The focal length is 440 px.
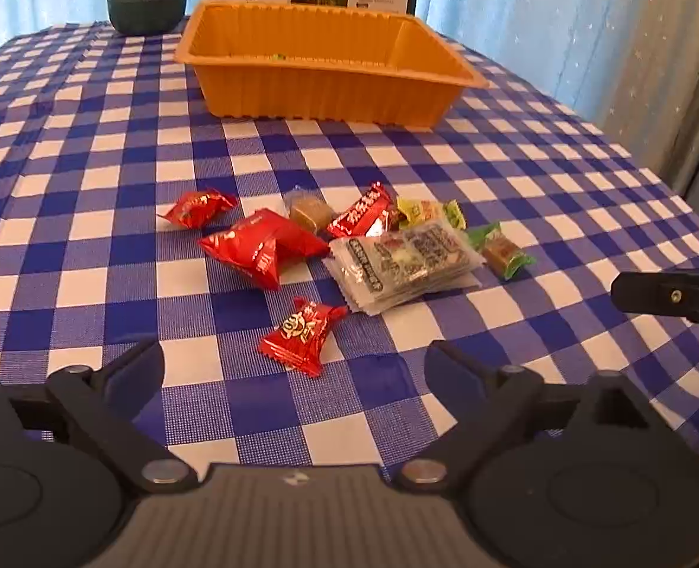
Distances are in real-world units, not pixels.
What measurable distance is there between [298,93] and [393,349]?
0.777ft

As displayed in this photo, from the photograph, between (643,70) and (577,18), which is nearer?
(577,18)

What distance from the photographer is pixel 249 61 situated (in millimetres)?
298

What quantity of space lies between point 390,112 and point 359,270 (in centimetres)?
21.3

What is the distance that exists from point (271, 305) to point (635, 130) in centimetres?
128.7

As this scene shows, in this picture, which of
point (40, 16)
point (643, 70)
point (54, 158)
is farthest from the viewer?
point (643, 70)

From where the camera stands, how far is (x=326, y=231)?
261 millimetres

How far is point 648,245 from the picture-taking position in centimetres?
32.0

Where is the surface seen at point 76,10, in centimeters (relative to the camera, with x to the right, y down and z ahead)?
(-59.1, -59.6, 69.6)

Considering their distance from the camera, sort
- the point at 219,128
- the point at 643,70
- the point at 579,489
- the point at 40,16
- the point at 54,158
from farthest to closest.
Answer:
1. the point at 643,70
2. the point at 40,16
3. the point at 219,128
4. the point at 54,158
5. the point at 579,489

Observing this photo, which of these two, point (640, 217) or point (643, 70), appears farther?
point (643, 70)

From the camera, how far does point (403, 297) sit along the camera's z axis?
0.23 metres

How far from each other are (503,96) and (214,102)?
0.36m

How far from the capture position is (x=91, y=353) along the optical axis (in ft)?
0.59

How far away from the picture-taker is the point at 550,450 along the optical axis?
66 millimetres

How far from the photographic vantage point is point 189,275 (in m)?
0.23

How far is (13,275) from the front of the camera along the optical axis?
198 mm

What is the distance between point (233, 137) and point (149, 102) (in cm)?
10.9

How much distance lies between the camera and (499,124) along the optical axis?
1.428 ft

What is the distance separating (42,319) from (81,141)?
0.19 metres

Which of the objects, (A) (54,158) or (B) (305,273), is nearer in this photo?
(B) (305,273)

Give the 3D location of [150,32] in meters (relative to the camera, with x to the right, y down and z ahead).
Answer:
(-0.284, -0.365, 0.520)

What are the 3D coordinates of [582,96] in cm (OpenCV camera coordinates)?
(64.7, -47.9, 99.9)
